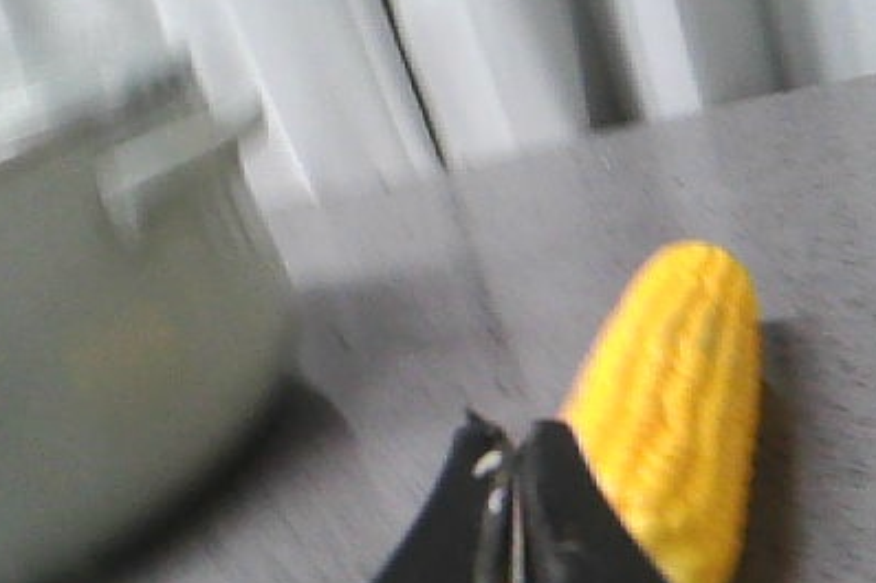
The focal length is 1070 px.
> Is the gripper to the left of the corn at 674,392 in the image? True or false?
True
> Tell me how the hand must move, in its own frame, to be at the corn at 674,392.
4.1 centimetres right, 6.5 centimetres down and 13.2 centimetres forward
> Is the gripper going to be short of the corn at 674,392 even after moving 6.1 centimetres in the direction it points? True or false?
True
